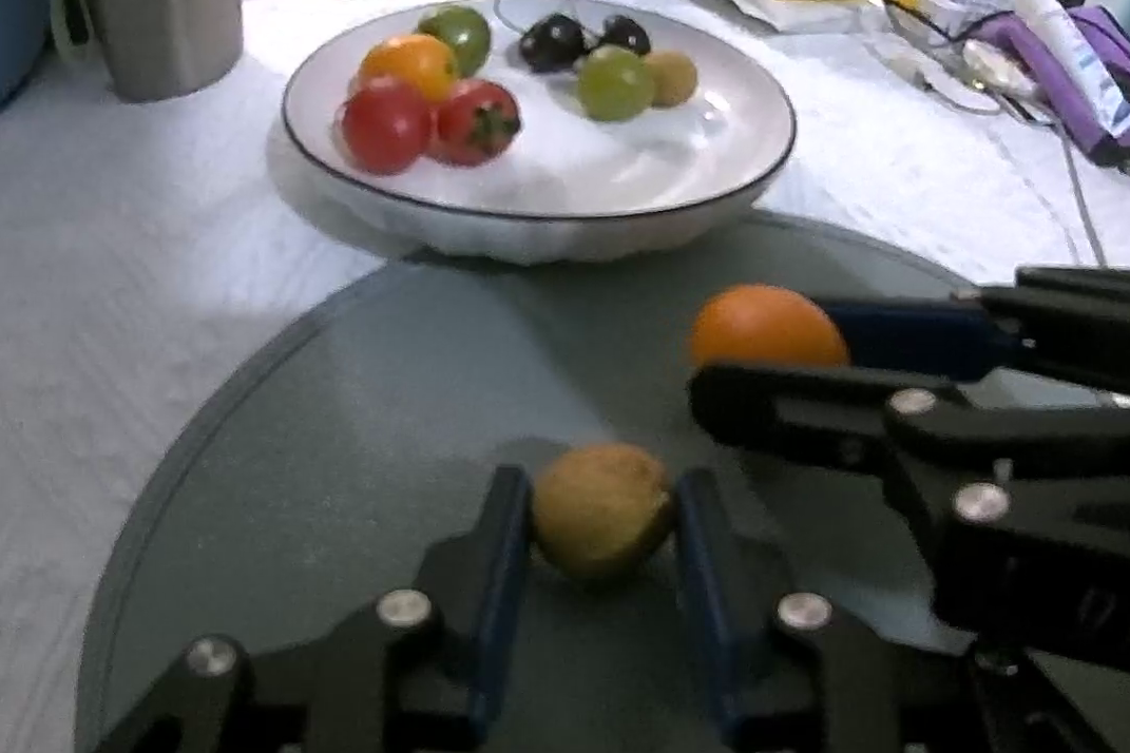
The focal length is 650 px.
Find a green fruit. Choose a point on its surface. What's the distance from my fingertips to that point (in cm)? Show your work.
Where the fingertips would meet: pixel (596, 495), depth ≈ 13.1 cm
Green fruit: pixel (617, 88), depth ≈ 22.3 cm
Ahead = object depth − fingertip depth = 22.3 − 13.1 = 9.2 cm
Right of the fingertips ≈ 0.7 cm
Down from the fingertips ≈ -12.1 cm
Distance = √(ahead² + right² + down²) = √(9.2² + 0.7² + (-12.1)²) = 15.2 cm
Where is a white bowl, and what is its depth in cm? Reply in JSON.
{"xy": [577, 192], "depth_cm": 20.5}
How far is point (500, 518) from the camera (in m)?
0.101
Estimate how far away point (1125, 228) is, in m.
0.269
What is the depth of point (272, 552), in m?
0.118
